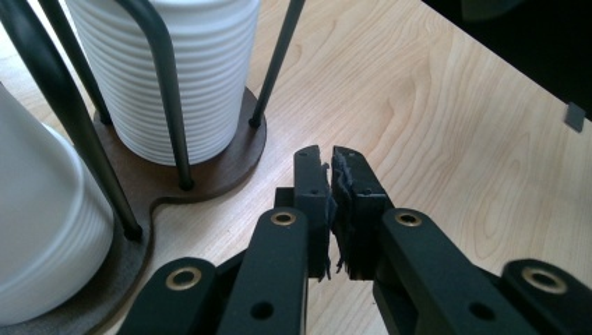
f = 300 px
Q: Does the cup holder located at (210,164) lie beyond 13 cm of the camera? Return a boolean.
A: True
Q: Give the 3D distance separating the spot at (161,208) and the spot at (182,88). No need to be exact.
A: Around 8 cm
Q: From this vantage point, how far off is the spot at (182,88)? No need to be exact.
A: Around 13 cm
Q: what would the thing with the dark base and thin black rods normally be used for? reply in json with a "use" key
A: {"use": "holding cups or similar containers"}
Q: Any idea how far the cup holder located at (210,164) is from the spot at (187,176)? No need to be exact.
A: Around 3 cm
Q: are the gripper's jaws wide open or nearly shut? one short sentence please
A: the jaws are nearly shut.
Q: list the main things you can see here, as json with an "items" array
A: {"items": ["black gripper", "white ribbed containers", "stand with brown base and black rods", "light wood-look surface"]}
